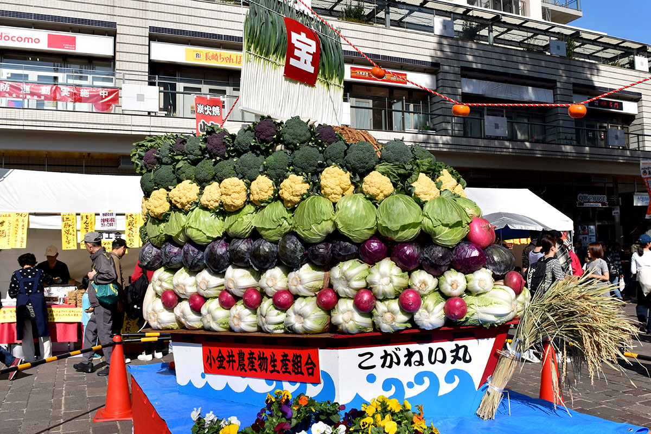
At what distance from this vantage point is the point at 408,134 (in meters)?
18.1

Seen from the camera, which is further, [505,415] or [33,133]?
[33,133]

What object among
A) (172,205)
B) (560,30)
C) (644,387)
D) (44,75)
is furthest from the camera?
(560,30)

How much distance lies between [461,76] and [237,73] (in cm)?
930

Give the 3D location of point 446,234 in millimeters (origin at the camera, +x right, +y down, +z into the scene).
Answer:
(810, 114, 3342)

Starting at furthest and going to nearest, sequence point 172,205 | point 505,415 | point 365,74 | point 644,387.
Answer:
point 365,74 → point 644,387 → point 172,205 → point 505,415

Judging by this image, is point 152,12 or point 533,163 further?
point 533,163

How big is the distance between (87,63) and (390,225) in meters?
15.7

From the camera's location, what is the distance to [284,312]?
369cm

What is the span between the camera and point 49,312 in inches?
357

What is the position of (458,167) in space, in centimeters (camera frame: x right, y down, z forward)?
(534, -198, 2014)

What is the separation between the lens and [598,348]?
332 cm

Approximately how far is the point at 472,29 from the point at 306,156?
20.0m

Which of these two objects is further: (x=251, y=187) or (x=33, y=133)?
(x=33, y=133)

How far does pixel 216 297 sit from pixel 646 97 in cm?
2739

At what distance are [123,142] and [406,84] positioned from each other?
1076 centimetres

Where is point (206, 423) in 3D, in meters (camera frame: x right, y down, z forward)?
(-0.72, 1.26, 3.04)

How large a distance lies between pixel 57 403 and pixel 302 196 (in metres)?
4.89

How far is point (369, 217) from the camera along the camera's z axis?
11.1ft

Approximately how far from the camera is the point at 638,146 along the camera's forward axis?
23.3 metres

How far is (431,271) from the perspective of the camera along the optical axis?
3.43m

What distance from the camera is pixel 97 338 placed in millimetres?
8539

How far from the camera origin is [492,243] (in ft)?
12.5
